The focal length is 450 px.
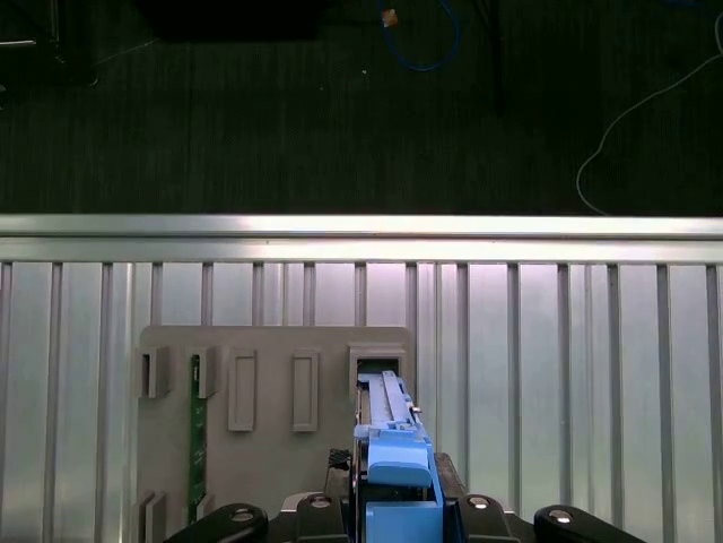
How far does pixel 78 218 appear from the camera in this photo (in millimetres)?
345

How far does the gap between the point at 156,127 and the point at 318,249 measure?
3.399 feet

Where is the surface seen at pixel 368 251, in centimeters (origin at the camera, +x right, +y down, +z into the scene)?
(0.5, -2.0, 34.9)

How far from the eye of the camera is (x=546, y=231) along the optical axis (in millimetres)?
349

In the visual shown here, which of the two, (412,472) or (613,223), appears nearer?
(412,472)

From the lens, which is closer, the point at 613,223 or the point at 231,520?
the point at 231,520

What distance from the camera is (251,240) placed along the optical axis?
347 millimetres

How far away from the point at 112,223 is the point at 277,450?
216mm

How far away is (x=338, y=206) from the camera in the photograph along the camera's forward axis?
1.166 metres

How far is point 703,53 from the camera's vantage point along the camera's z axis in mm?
1192

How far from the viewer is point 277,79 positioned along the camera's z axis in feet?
3.854

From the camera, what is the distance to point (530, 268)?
1.147 feet

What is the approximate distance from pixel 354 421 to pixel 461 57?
3.694 feet

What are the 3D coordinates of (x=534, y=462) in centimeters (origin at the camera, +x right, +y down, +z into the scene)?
(13.4, 14.3, 34.3)

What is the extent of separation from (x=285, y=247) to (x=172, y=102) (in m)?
1.033

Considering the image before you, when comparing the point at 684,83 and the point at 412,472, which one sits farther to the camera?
the point at 684,83

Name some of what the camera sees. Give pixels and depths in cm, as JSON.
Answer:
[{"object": "holder", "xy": [272, 454], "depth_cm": 33.0}]

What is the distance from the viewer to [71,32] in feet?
3.862
